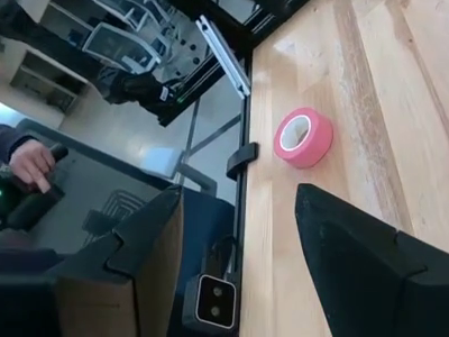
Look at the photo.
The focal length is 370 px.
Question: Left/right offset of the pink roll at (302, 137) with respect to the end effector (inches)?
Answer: right: 3.7 inches

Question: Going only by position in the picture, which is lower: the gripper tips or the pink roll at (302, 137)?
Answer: the gripper tips

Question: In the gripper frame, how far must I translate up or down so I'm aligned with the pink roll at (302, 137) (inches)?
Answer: down: 3.1 inches

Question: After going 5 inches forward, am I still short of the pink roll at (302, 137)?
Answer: yes

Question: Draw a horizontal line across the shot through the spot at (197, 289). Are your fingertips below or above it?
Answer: above

